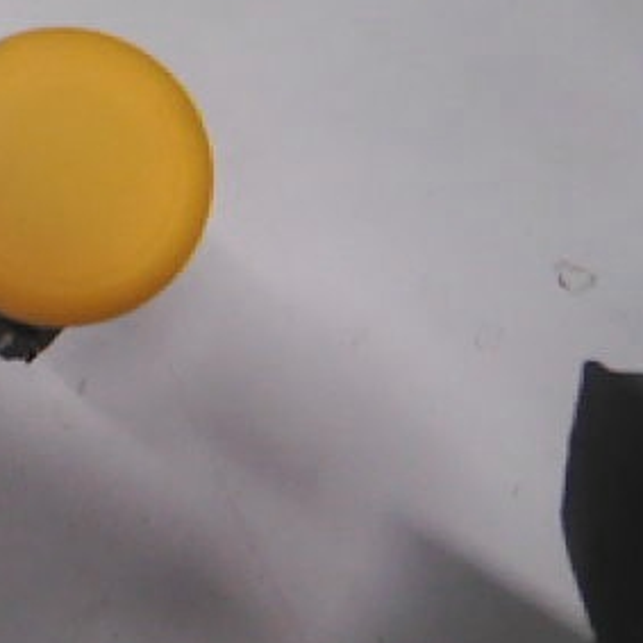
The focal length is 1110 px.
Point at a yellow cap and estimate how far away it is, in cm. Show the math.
Location: (64, 162)
Opposite edges: (63, 30), (63, 326)
Apparent span = 326 - 30 = 296 px
True span ≈ 3.8 cm
Distance = focal length * true span / apparent span = 1110 * 3.8 / 296 = 14.2 cm
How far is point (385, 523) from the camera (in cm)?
21.7
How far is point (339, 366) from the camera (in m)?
0.221
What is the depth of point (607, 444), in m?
0.101
